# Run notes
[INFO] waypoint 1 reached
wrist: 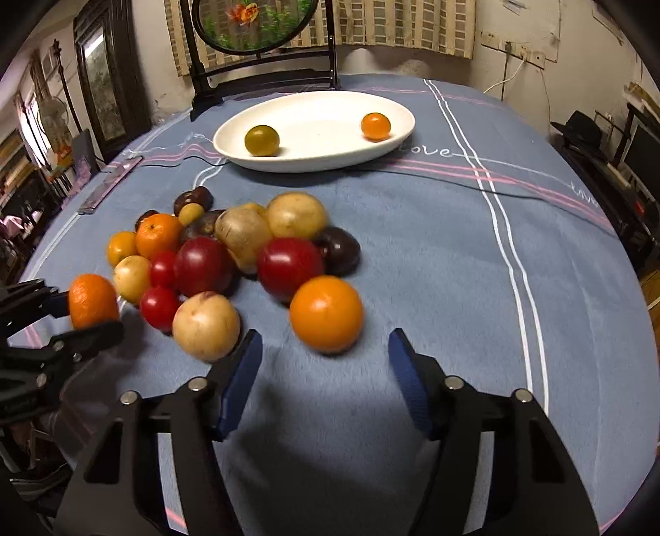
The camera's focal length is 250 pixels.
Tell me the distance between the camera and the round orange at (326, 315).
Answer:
approximately 110 millimetres
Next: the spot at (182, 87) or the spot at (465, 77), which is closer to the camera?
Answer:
the spot at (465, 77)
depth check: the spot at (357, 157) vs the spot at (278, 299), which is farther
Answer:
the spot at (357, 157)
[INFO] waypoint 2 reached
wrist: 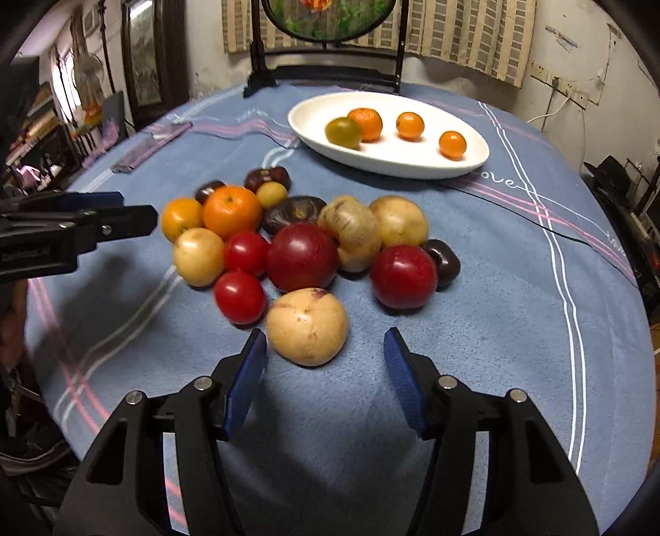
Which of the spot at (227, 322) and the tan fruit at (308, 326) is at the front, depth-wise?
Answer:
the tan fruit at (308, 326)
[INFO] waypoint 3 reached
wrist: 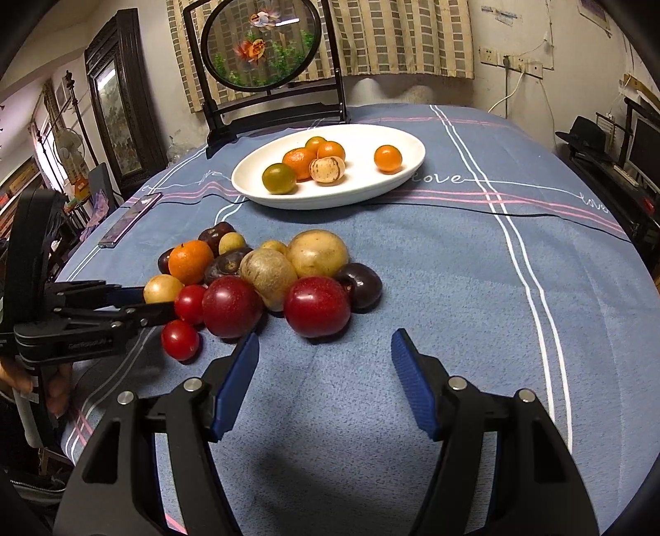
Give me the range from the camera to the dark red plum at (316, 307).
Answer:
approximately 136 millimetres
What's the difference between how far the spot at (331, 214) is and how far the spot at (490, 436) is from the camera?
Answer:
approximately 162 millimetres
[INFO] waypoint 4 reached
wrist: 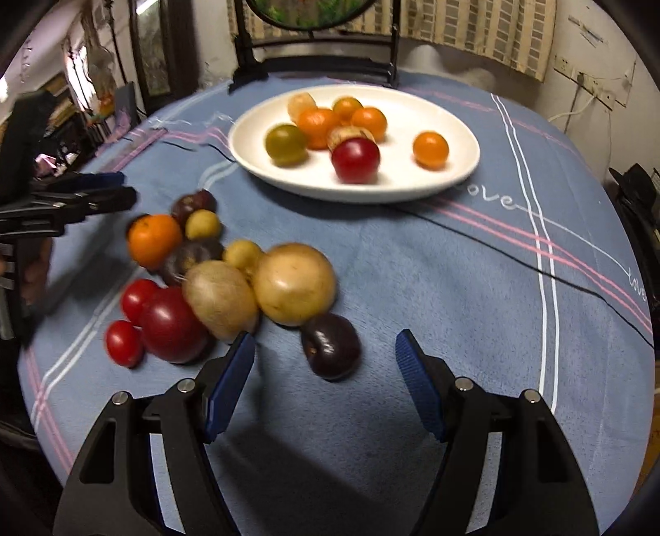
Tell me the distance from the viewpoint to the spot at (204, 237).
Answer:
approximately 157 millimetres
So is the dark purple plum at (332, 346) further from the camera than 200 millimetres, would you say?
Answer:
nope
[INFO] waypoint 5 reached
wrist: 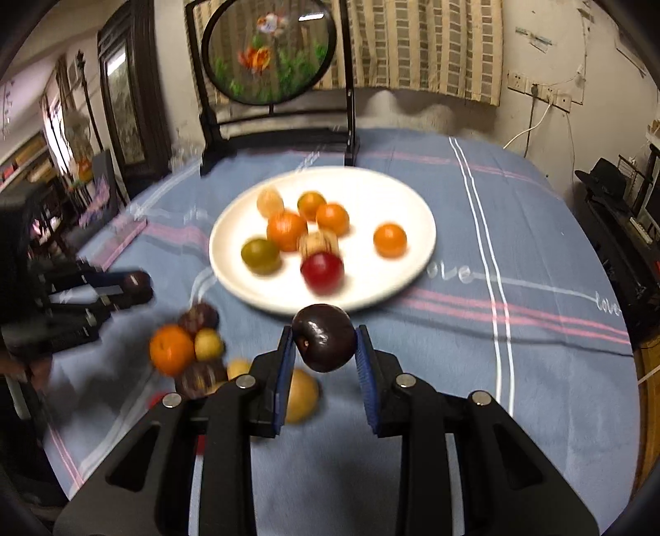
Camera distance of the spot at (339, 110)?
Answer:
approximately 425 millimetres
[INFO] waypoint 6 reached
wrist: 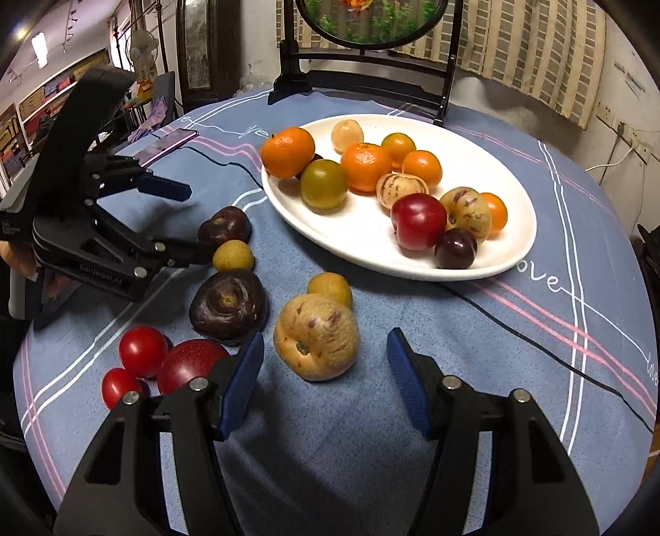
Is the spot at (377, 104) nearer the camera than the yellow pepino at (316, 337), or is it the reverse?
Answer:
the yellow pepino at (316, 337)
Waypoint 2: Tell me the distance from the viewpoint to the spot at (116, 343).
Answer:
approximately 124 millimetres
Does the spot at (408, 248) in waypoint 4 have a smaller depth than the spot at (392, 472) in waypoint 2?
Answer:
nope
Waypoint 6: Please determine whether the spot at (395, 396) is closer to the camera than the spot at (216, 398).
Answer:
nope
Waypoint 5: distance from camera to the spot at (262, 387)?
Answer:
approximately 74 millimetres
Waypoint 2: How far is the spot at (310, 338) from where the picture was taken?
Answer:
approximately 110 millimetres
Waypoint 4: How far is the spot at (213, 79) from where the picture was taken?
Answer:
approximately 1114 millimetres
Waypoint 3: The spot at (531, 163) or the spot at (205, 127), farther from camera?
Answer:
the spot at (205, 127)
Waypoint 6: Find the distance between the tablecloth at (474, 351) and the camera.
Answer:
approximately 127 millimetres
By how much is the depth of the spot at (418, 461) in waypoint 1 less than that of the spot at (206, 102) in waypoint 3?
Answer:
401 millimetres
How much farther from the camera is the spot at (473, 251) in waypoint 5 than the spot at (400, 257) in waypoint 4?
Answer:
94 millimetres
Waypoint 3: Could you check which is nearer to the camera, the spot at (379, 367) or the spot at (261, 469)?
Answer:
the spot at (261, 469)
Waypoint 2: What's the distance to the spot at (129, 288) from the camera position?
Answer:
approximately 152 millimetres
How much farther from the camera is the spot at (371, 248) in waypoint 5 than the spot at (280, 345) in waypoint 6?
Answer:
157 millimetres
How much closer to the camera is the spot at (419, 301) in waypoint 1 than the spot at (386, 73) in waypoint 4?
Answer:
223 millimetres
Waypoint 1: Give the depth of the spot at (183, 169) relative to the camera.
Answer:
approximately 279 millimetres
